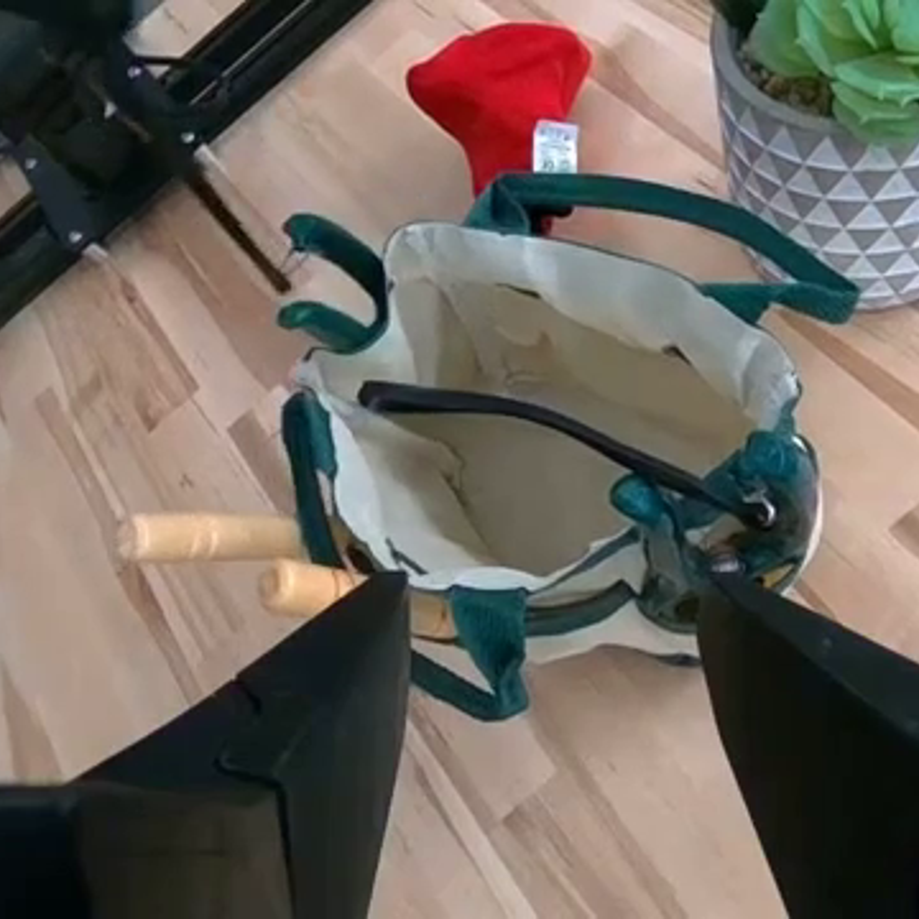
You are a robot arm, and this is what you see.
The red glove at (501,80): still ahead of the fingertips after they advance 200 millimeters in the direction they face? yes
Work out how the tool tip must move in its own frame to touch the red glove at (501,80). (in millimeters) In the end effector's own frame, reaching the red glove at (501,80) takes a move of 6 millimeters to the left, 91 millimeters up and 394 millimeters forward.
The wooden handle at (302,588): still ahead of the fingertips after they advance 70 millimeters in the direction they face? yes
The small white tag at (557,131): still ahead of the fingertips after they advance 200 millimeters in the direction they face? yes
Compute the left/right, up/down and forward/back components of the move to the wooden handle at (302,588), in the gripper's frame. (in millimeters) Using the gripper's own axes, the move from the fingertips to the wooden handle at (302,588) is 68 millimeters to the left, 68 millimeters down and 124 millimeters forward.
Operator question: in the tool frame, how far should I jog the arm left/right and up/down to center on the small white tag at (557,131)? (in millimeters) Go 22 millimeters to the right and 64 millimeters up.
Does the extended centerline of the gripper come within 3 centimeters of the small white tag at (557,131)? no
